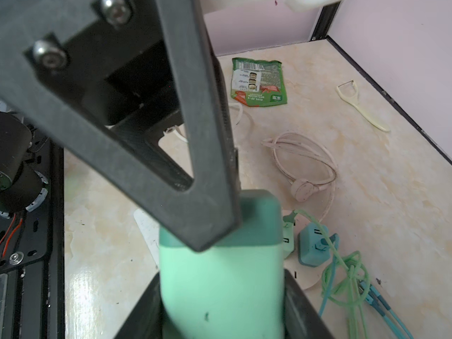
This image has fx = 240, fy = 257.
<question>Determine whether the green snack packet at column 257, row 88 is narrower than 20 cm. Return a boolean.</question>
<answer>True</answer>
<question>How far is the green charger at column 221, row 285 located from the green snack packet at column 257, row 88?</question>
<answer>50.5 cm</answer>
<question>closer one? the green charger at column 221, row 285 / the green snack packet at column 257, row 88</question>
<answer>The green charger</answer>
